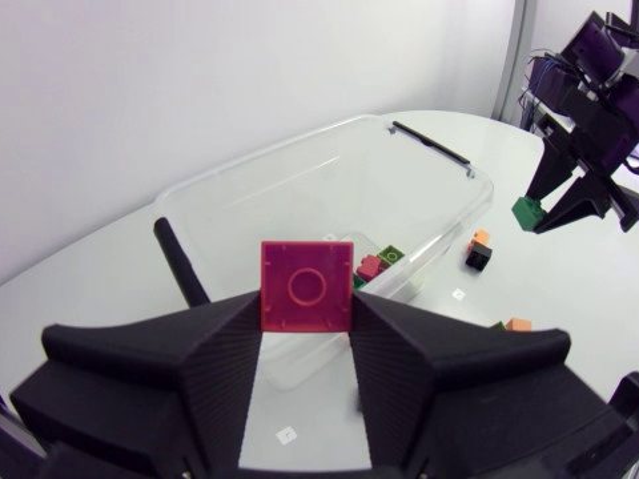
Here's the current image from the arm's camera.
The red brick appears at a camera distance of 10.3cm.
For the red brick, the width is 3.2cm.
